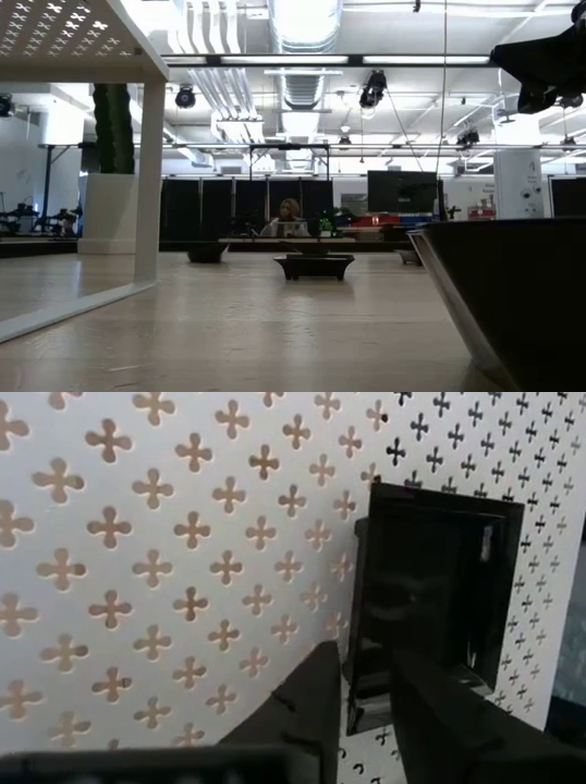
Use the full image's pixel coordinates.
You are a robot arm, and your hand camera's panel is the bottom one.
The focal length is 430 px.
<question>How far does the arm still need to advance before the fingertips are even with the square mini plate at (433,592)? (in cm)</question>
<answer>~2.6 centimetres</answer>
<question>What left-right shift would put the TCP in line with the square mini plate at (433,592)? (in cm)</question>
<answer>2.1 centimetres right</answer>
